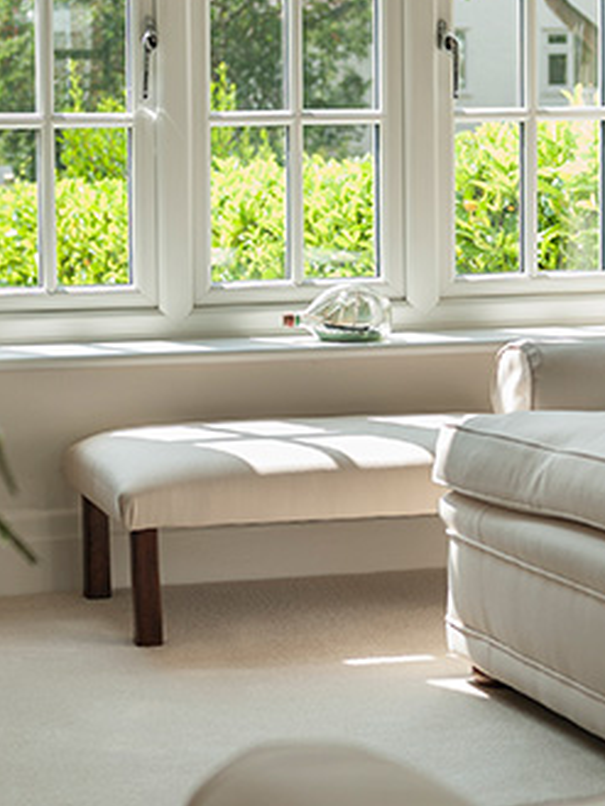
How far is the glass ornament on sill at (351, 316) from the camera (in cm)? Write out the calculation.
Opposite edges: (299, 317), (391, 317)
Real span ≈ 21.9 cm
Span in the image = 391 - 299 = 92 px
Focal length ≈ 1990 px
Depth = focal length · real span / span in the image = 1990 · 21.9 / 92 = 473.7 cm
